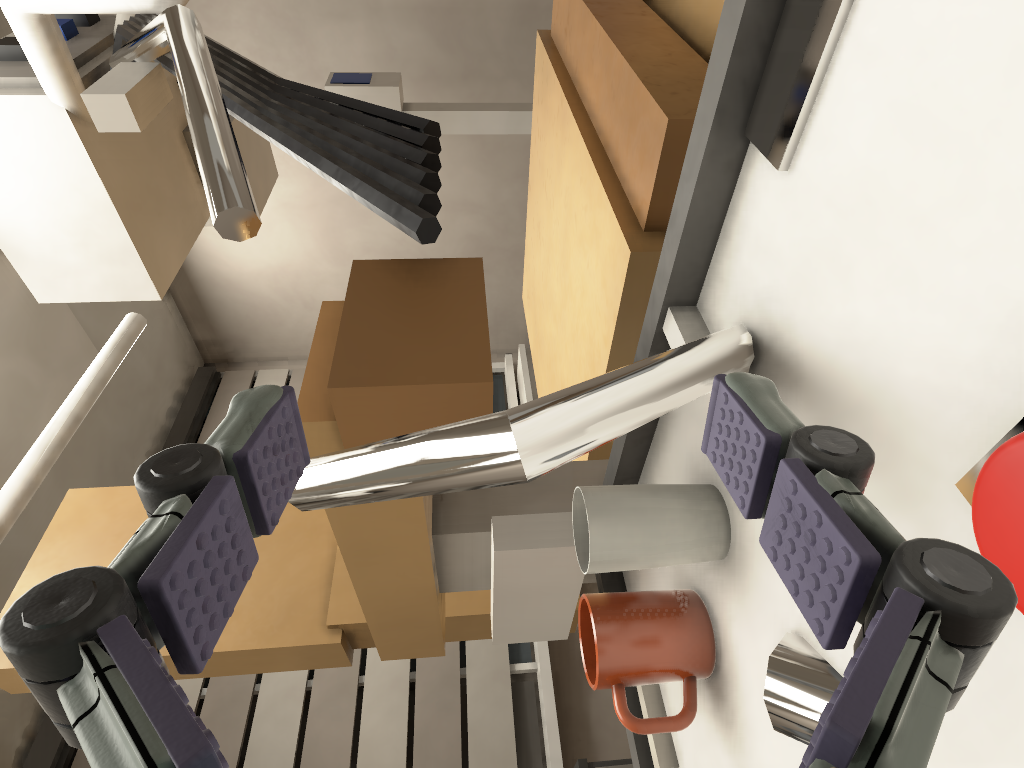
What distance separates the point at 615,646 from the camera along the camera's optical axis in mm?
454

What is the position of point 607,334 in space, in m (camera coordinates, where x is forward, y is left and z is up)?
(0.879, -0.148, 0.077)

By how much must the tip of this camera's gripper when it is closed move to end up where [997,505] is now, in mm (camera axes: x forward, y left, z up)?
(17, -135, -24)

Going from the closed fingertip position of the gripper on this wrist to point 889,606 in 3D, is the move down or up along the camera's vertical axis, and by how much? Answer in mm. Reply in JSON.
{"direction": "down", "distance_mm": 21}

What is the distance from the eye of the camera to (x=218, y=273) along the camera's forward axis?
366.5 cm

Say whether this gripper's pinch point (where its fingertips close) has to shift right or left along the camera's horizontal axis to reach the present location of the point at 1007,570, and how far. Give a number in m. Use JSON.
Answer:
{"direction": "right", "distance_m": 0.136}

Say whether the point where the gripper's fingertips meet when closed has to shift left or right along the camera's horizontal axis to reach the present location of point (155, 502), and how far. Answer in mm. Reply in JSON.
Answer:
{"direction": "left", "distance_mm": 63}

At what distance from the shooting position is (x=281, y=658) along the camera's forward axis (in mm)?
1206

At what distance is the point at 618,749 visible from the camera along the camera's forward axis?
2.539 m

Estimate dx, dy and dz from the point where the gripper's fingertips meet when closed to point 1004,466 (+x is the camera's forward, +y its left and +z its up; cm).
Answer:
(1.4, -13.5, -1.3)

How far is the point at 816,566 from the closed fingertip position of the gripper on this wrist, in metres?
0.072

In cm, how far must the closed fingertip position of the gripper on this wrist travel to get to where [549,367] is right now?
136.0

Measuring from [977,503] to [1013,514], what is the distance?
1.1 centimetres

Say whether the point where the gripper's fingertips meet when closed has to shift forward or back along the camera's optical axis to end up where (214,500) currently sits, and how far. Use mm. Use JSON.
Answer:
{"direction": "back", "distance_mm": 40}

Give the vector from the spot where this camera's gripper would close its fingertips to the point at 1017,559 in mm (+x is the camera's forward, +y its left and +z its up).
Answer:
(12, -136, -37)

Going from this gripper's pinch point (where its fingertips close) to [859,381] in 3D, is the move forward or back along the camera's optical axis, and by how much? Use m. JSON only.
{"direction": "forward", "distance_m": 0.145}

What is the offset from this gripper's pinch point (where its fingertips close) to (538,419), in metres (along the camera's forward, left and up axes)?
(0.112, -0.013, -0.006)

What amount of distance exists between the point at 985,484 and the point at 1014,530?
0.014 meters

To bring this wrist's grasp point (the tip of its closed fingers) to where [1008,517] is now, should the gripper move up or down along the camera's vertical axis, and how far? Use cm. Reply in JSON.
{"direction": "down", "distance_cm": 2.7}

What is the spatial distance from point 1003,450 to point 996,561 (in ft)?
0.103
